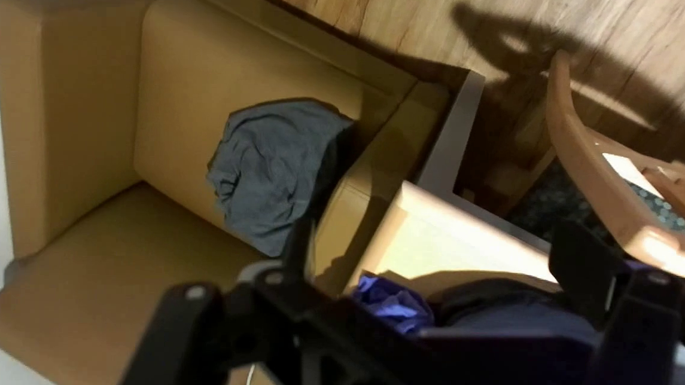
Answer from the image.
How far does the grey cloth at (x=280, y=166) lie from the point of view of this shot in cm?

86.9 cm.

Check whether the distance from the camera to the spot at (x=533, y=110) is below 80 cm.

No.

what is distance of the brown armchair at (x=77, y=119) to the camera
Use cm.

92.4 cm.

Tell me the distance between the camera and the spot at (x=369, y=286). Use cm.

61.6 cm.

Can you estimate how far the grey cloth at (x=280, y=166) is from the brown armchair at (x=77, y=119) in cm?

44.6 cm.

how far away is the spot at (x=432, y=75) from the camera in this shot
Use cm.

124.8 cm.

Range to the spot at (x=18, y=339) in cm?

93.5 cm.

